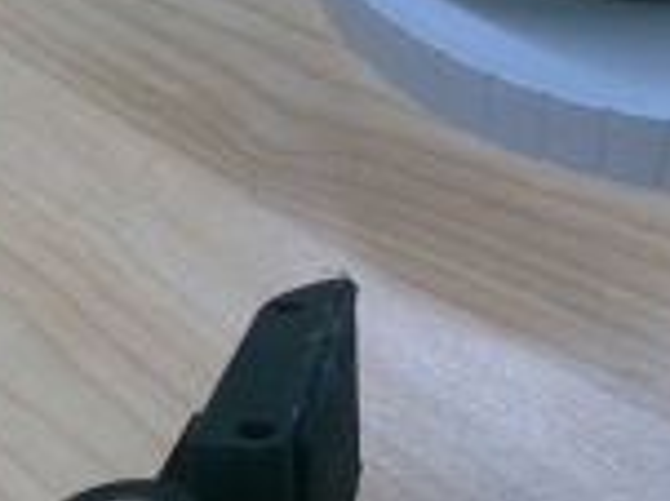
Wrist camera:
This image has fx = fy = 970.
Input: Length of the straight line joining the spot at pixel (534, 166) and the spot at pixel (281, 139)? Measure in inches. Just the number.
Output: 1.7
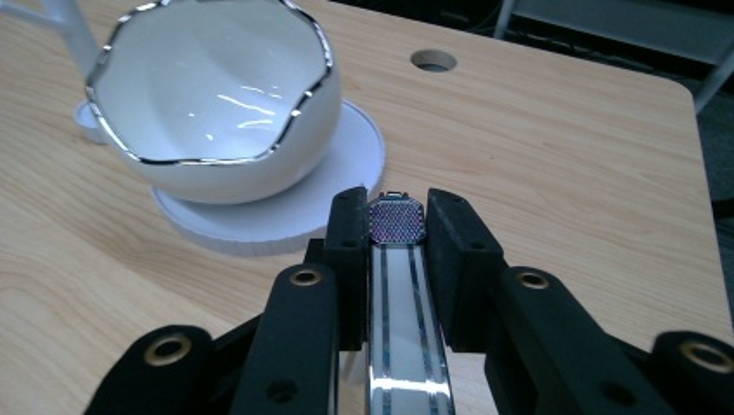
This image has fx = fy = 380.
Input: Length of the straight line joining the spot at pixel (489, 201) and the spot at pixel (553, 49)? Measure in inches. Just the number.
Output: 78.4
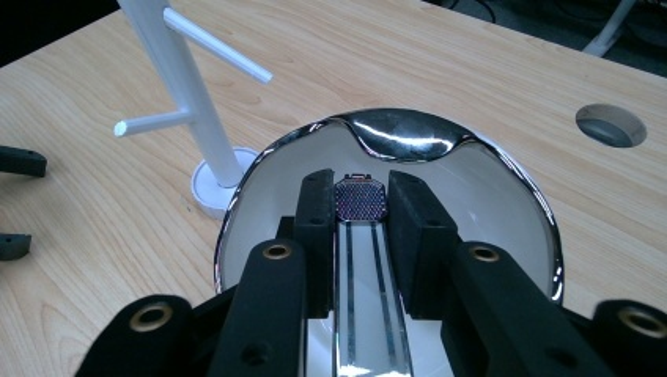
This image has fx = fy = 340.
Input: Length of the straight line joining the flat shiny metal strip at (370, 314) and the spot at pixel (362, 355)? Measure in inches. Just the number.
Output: 0.4
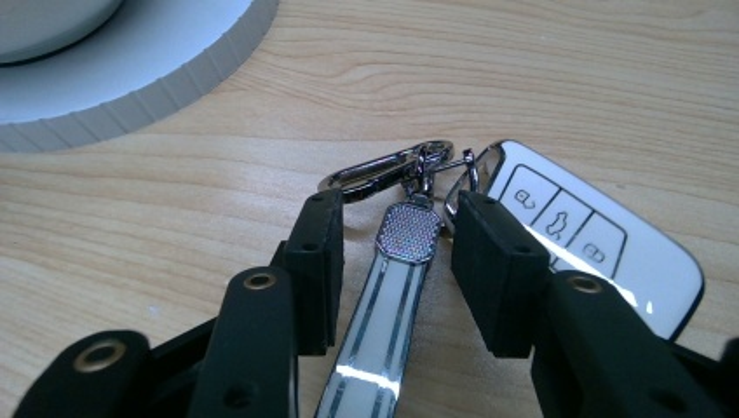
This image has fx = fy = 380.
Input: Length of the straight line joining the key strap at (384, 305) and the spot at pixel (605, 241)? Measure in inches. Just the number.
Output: 2.5
